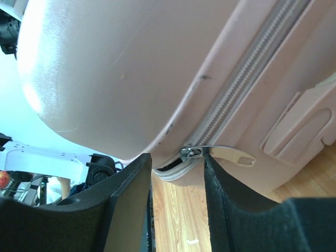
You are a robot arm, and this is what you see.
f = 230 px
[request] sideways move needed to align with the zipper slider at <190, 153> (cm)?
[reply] About 0.9 cm right.
